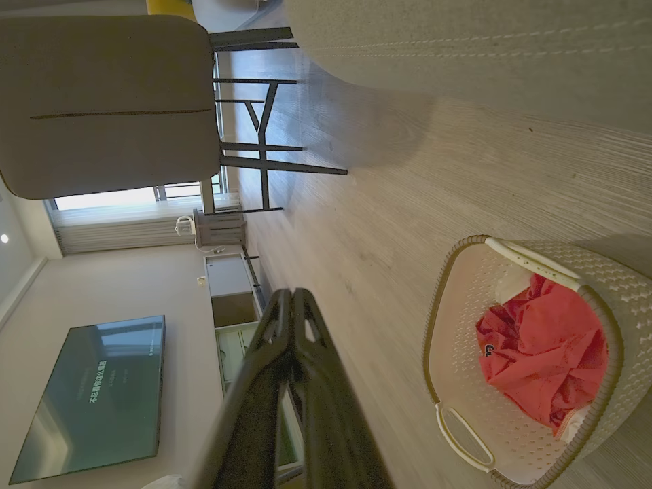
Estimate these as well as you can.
i need the depth for the basket at (x=636, y=305)
Round it. Write numbers in words.
Answer:
Thirteen inches.
Is the distance from the camera to the point at (x=575, y=166) greater than the distance to the point at (x=405, y=278)? Answer yes or no.
Answer:
No.
depth from camera for the point at (x=578, y=87)
Round it. Write numbers in words.
Answer:
Six inches.
Let me know the depth of the point at (x=424, y=81). Round it. Write numbers in words.
Answer:
Ten inches.
distance from camera to the point at (x=422, y=201)? Round it. Write numbers in words.
Answer:
Thirty inches.
Can you tell how far the point at (x=456, y=272) is from the camera? Round it. Write numbers in words.
Answer:
Nineteen inches.
From this vantage point, how far off is the point at (x=620, y=184)? Round it. Write numbers in words.
Answer:
Sixteen inches.
